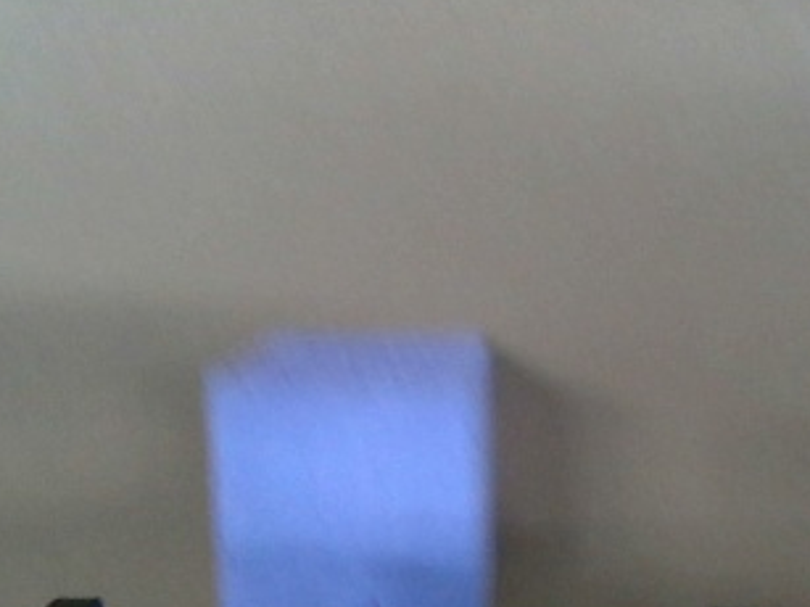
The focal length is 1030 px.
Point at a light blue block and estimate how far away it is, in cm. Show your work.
Pixel: (349, 439)
Endpoints: (215, 494), (492, 494)
Size in the image = 492 − 215 = 277 px
Physical size ≈ 6.0 cm
Distance from the camera = focal length × physical size / size in the image = 1030 × 6.0 / 277 = 22.3 cm
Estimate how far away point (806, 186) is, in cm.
26.7
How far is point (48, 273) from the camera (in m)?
0.283
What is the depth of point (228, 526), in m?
0.223
